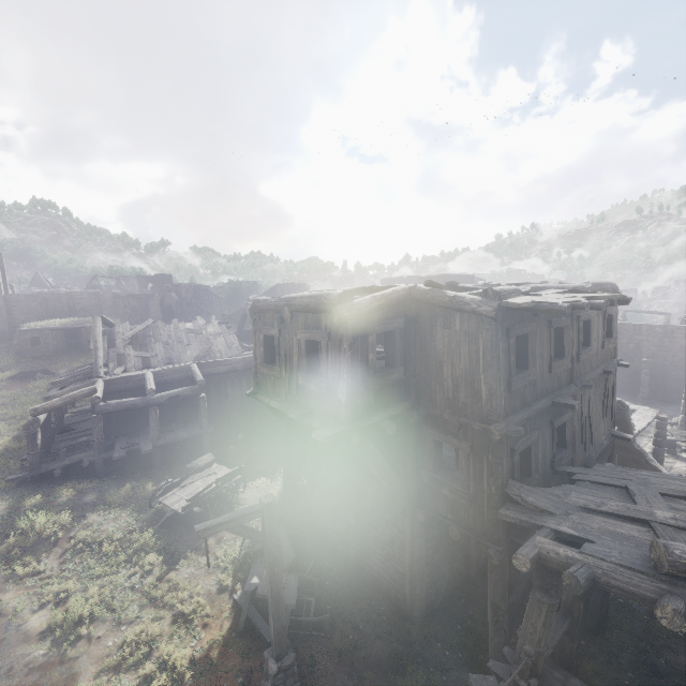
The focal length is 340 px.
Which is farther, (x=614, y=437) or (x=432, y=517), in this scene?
(x=614, y=437)

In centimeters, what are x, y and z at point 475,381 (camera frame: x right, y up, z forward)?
(298, -86, 773)

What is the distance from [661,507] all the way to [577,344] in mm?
5159

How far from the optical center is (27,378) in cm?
2886

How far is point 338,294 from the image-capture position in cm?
770

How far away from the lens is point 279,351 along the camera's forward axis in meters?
9.93

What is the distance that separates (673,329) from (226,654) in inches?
1570

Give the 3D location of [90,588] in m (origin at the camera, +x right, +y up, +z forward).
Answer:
(-7.32, -7.14, 9.95)

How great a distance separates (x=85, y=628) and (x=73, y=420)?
16.2 meters

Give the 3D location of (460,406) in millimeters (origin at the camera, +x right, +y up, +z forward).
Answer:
(2767, -1503, 8086)

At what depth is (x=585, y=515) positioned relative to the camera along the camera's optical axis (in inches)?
265

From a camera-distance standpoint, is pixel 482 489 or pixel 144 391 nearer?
pixel 482 489

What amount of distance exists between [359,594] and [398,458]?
4.65 meters

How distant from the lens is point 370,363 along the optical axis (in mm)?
8055

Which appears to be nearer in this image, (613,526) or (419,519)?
(613,526)

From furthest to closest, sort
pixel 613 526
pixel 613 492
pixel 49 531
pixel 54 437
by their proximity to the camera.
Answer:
1. pixel 54 437
2. pixel 49 531
3. pixel 613 492
4. pixel 613 526

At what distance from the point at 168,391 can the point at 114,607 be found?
942cm

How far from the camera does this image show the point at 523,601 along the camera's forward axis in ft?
27.9

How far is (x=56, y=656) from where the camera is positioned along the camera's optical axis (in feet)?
27.0

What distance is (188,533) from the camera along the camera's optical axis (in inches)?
491

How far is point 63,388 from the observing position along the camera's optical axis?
18.2m

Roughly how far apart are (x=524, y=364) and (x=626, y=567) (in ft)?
14.1

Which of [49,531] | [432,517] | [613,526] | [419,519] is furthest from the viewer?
[49,531]
